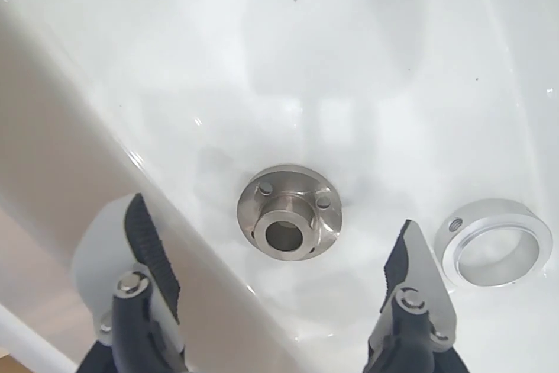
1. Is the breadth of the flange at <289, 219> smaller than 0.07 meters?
yes
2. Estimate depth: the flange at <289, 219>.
0.130 meters
